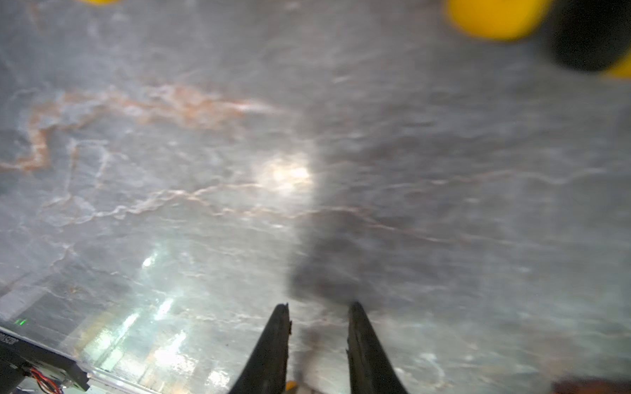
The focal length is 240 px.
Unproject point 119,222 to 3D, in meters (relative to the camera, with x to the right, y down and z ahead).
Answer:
(-0.087, 0.010, 0.105)

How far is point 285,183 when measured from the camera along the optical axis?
0.237 feet

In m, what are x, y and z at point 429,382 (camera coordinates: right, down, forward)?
(0.053, 0.080, 0.114)

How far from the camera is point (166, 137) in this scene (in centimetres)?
7.3

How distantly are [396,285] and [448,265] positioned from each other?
1.8 cm

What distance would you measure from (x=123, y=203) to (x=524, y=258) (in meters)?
0.14

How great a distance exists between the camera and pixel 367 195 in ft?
0.22

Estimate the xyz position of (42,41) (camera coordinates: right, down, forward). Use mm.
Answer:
(-78, -41, 66)

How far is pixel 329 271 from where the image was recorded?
0.09 meters

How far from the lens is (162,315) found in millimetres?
147

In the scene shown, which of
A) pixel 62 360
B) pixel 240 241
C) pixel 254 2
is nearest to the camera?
pixel 254 2

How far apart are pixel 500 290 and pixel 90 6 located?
0.445 ft

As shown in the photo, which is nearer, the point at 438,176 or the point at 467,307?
the point at 438,176

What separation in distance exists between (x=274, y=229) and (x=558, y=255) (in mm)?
82

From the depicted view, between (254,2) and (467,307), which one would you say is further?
(467,307)

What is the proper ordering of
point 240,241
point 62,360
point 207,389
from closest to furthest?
1. point 240,241
2. point 207,389
3. point 62,360

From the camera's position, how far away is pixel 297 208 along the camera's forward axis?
0.251ft

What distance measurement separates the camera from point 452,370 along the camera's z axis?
10.4 cm

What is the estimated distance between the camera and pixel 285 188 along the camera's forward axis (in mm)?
73

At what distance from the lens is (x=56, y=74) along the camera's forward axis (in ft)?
0.23

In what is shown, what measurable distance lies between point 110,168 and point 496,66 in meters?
0.12

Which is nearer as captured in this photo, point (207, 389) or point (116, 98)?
point (116, 98)

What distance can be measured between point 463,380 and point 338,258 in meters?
0.08
